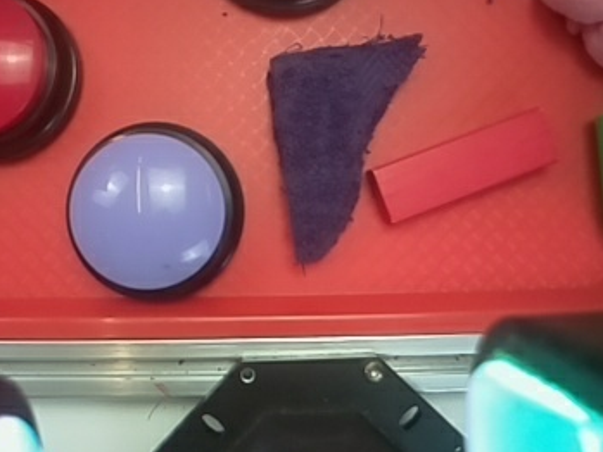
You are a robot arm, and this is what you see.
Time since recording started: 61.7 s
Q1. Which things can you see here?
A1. A lavender-blue button, a red button, a dark purple cloth scrap, a red block, a red tray and parts of a black gripper.

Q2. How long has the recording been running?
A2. It has been running for 61.7 seconds.

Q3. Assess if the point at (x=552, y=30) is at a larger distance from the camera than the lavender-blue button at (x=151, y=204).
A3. yes

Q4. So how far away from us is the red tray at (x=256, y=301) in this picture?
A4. Estimated at 0.287 m.

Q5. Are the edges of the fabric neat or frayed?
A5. Frayed, with loose threads

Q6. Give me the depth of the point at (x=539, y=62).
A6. 0.304 m.

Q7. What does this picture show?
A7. A close-up view from above of a red textured surface holding round domed buttons, a scrap of dark purple cloth and a red block, with black gripper parts along the bottom edge.

